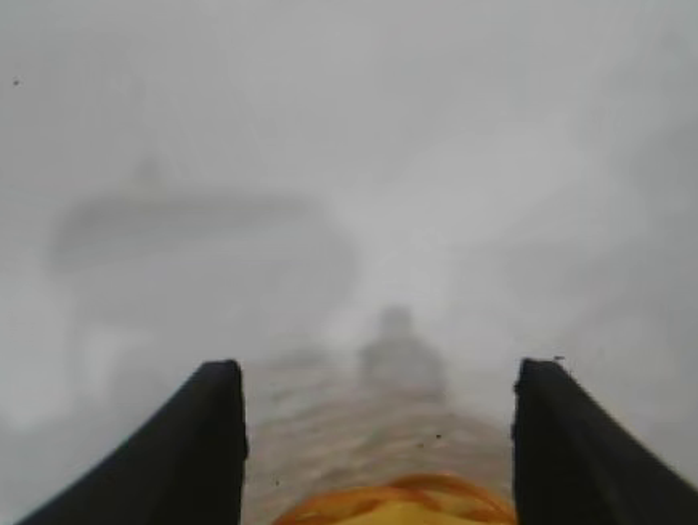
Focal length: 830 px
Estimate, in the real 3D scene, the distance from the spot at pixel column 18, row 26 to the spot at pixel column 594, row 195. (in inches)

7.3 inches.

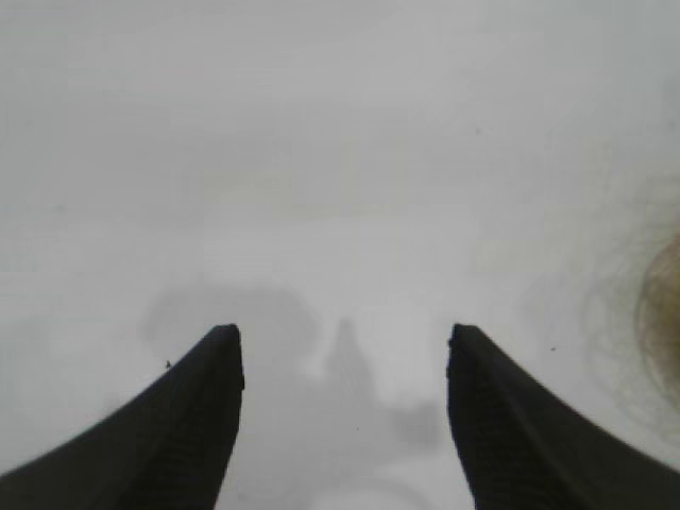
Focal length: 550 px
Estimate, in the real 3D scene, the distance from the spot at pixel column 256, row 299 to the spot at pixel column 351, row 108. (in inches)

5.0 inches.

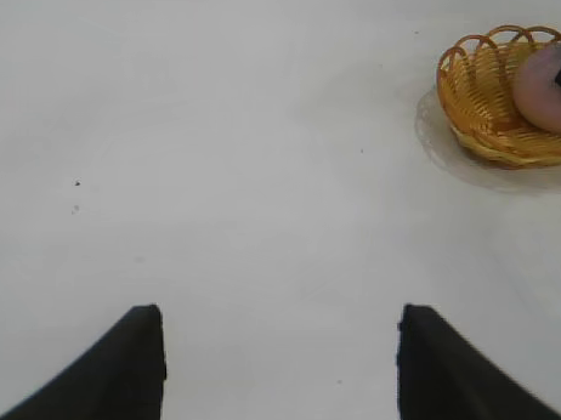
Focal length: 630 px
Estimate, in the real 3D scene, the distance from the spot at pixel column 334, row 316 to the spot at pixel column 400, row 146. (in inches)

5.8 inches.

